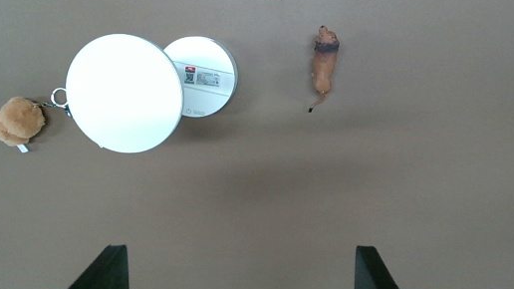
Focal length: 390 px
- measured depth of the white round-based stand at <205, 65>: 558 mm
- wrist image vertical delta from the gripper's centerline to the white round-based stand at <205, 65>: up: 90 mm
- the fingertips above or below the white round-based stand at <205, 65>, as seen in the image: below
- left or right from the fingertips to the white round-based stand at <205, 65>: left
